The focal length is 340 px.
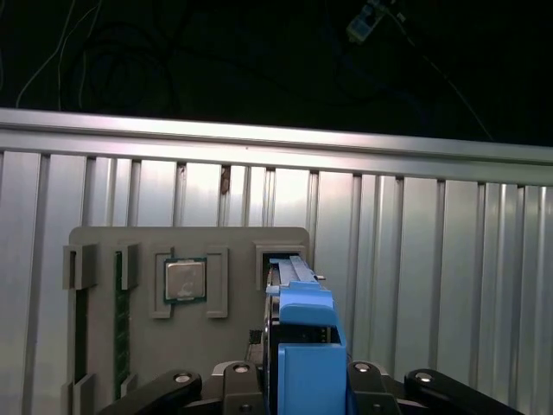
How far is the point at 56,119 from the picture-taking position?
0.983 feet

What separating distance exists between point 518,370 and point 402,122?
995 millimetres

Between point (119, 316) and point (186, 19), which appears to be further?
point (186, 19)

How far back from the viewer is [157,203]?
0.30 metres

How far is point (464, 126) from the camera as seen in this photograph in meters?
1.19

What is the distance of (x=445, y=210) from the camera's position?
1.045 ft

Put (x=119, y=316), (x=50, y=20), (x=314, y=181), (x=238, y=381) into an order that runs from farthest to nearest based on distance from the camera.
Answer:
(x=50, y=20) → (x=314, y=181) → (x=119, y=316) → (x=238, y=381)

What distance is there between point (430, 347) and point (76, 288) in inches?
12.31

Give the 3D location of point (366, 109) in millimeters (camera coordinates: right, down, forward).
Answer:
(310, -352, 1170)

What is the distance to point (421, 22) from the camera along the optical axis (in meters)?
1.18

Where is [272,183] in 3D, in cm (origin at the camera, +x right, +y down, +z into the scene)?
(-0.4, -2.6, 31.2)

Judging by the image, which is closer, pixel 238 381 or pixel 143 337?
pixel 238 381

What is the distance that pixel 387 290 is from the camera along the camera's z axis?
1.030 ft

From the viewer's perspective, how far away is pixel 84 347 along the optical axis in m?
0.29

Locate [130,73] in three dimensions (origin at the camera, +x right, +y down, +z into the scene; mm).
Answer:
(-484, -461, 1126)

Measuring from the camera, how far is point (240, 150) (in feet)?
1.02

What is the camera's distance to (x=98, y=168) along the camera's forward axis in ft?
0.99

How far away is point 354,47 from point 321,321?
1.23m

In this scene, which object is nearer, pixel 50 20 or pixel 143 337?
pixel 143 337

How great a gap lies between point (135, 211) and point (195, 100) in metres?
0.92

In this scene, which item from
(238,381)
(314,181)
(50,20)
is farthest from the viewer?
(50,20)

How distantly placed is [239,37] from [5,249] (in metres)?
1.05

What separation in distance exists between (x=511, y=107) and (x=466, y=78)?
195 mm
